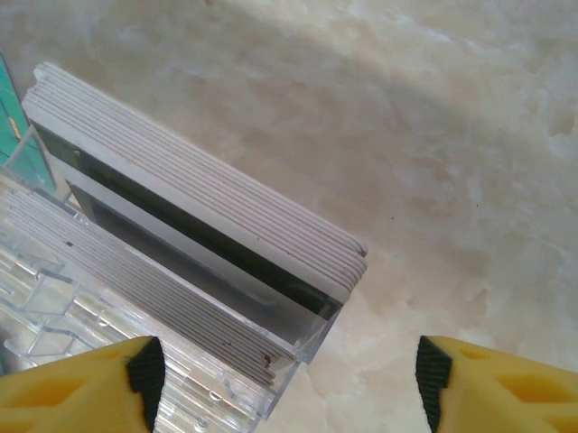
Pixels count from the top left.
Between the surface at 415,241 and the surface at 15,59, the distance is 0.259 m.
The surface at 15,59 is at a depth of 0.214 m.
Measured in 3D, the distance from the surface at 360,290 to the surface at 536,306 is 0.090 m.
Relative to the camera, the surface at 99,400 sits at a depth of 0.065 m.
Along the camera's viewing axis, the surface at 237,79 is 0.206 m out.
